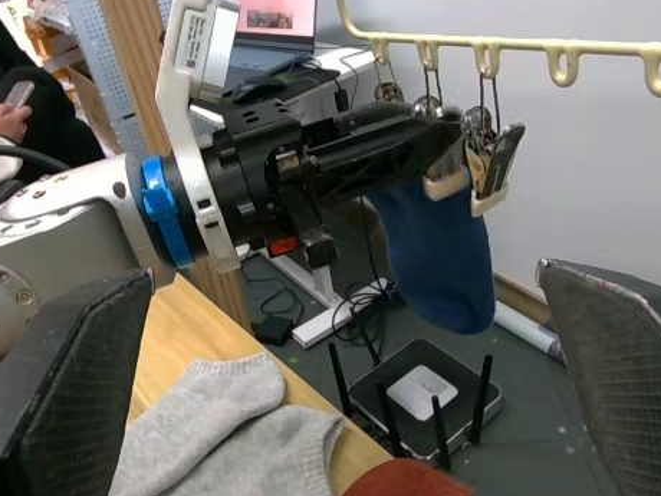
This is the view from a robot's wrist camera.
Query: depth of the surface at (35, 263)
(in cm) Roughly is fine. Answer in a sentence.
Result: Relative to the camera, the surface at (35, 263) sits at a depth of 20 cm.
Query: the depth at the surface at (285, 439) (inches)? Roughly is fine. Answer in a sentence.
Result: From the viewpoint of this photo, the surface at (285, 439) is 16 in away.
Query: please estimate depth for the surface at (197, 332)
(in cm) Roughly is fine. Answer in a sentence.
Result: From the viewpoint of this photo, the surface at (197, 332) is 52 cm away.
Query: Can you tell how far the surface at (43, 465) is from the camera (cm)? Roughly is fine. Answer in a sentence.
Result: The camera is separated from the surface at (43, 465) by 6 cm.
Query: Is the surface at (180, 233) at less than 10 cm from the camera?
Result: No.
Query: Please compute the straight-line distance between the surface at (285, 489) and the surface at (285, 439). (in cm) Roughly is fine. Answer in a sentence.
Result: The vector from the surface at (285, 489) to the surface at (285, 439) has a length of 4 cm.
